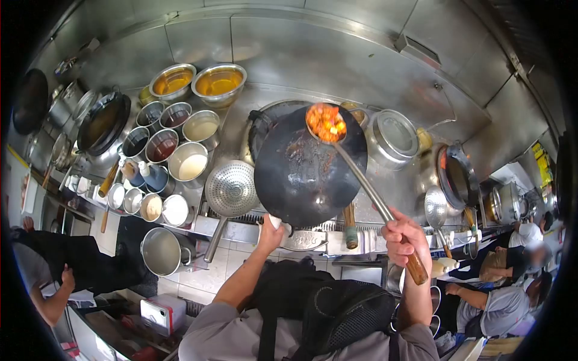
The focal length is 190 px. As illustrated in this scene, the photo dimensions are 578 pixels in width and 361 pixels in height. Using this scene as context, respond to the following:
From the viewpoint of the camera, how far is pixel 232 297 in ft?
1.24

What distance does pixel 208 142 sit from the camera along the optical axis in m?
0.81

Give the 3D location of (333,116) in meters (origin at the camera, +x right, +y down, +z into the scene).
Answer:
(0.129, -0.181, 0.507)

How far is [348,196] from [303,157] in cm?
24.3

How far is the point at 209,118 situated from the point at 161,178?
14.02 inches

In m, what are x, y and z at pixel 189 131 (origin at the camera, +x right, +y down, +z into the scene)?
(-0.452, -0.219, 0.744)

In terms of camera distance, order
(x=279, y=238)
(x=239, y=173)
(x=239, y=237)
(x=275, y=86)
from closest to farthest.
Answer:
1. (x=279, y=238)
2. (x=239, y=237)
3. (x=239, y=173)
4. (x=275, y=86)

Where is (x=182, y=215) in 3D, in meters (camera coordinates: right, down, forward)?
(-0.391, 0.133, 0.599)

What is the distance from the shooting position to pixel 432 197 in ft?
2.90

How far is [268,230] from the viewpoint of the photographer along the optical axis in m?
0.56

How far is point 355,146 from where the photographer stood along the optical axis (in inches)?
26.39

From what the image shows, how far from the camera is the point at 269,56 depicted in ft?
3.52

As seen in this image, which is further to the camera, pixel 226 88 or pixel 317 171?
pixel 226 88

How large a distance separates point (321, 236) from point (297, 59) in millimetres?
1129

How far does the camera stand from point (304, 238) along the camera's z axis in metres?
0.72

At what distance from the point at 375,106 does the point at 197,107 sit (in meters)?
1.16

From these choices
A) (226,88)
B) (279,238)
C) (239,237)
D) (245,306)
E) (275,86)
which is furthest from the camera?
(275,86)

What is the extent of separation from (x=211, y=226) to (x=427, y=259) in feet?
2.36

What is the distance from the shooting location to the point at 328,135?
0.47m

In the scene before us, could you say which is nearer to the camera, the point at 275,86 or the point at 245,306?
the point at 245,306

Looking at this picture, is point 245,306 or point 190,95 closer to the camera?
point 245,306

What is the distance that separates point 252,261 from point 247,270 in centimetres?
3.3

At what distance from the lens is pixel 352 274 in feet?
3.89
